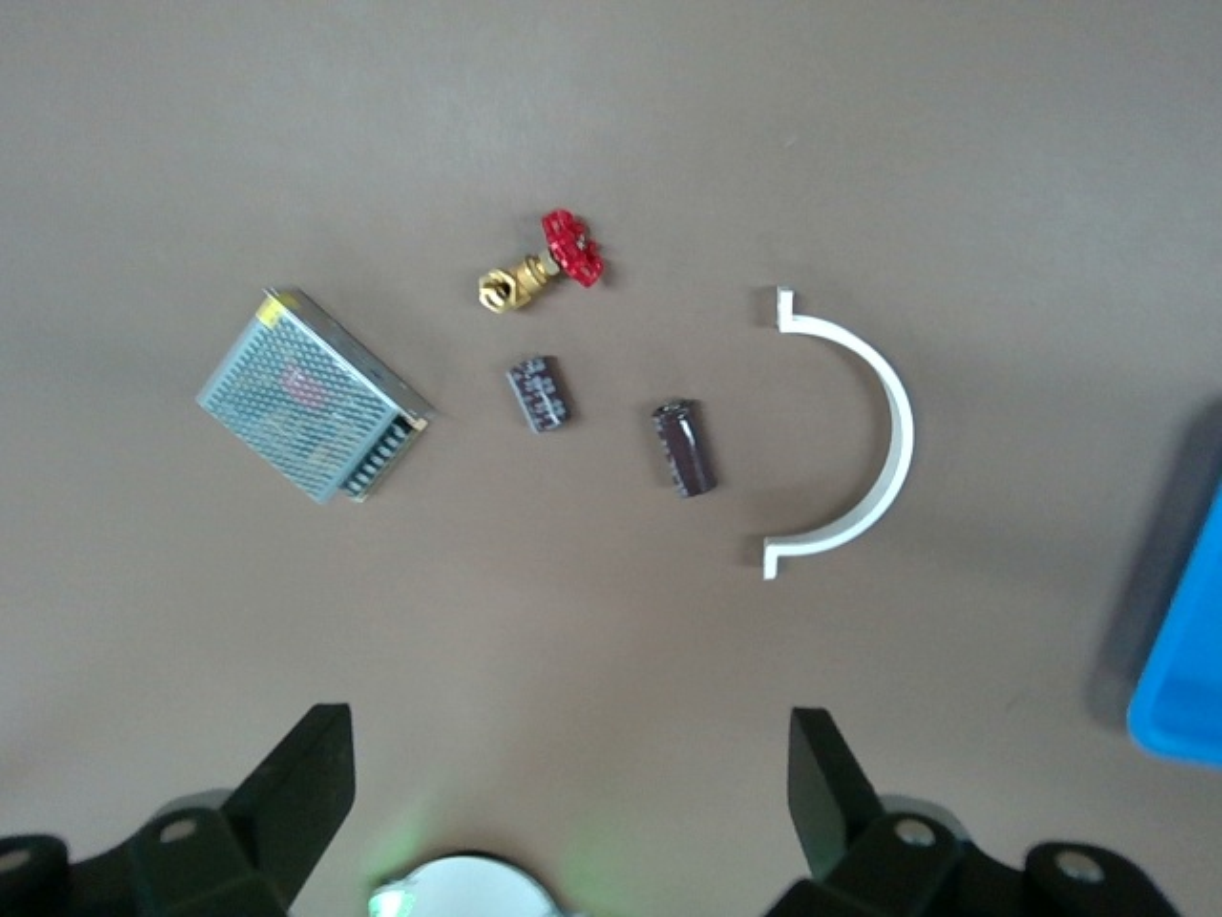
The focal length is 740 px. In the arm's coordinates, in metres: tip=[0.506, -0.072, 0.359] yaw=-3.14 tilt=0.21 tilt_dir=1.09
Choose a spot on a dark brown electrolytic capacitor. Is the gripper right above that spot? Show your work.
Dark brown electrolytic capacitor: at (673, 419)
Where the gripper would land: (653, 416)
Error right in the image: about 0.013 m
Error up in the image: about -0.001 m
Image right, in the arm's axes = (cos(yaw), sin(yaw)) = (cos(-3.14), sin(-3.14)) = (-1.000, -0.002)
Image up, in the arm's axes = (-sin(yaw), cos(yaw)) = (0.002, -1.000)
Move = error right * image right + error up * image up = 0.013 * (-1.000, -0.002) + (-0.001) * (0.002, -1.000) = (-0.013, 0.001) m
Target = tip + move = (0.506, -0.072) + (-0.013, 0.001) = (0.493, -0.071) m
Length of the move = sqrt((-0.013)^2 + 0.001^2) = 0.013 m
Lined up (within 0.02 m)? 0.013 < 0.02, so yes
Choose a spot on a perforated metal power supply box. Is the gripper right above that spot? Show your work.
Perforated metal power supply box: at (298, 390)
Where the gripper would land: (653, 416)
Error right in the image: about -0.242 m
Error up in the image: about 0.021 m
Image right, in the arm's axes = (cos(yaw), sin(yaw)) = (cos(-3.14), sin(-3.14)) = (-1.000, -0.002)
Image up, in the arm's axes = (-sin(yaw), cos(yaw)) = (0.002, -1.000)
Move = error right * image right + error up * image up = -0.242 * (-1.000, -0.002) + 0.021 * (0.002, -1.000) = (0.242, -0.021) m
Target = tip + move = (0.506, -0.072) + (0.242, -0.021) = (0.748, -0.093) m
Length of the move = sqrt(0.242^2 + (-0.021)^2) = 0.243 m
Lined up (within 0.02 m)? 0.243 >= 0.02, so no
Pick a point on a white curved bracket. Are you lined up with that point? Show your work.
White curved bracket: at (837, 533)
Where the gripper would land: (653, 416)
Error right in the image: about 0.126 m
Error up in the image: about -0.081 m
Image right, in the arm's axes = (cos(yaw), sin(yaw)) = (cos(-3.14), sin(-3.14)) = (-1.000, -0.002)
Image up, in the arm's axes = (-sin(yaw), cos(yaw)) = (0.002, -1.000)
Move = error right * image right + error up * image up = 0.126 * (-1.000, -0.002) + (-0.081) * (0.002, -1.000) = (-0.126, 0.081) m
Target = tip + move = (0.506, -0.072) + (-0.126, 0.081) = (0.380, 0.009) m
Length of the move = sqrt((-0.126)^2 + 0.081^2) = 0.150 m
Lined up (within 0.02 m)? 0.150 >= 0.02, so no
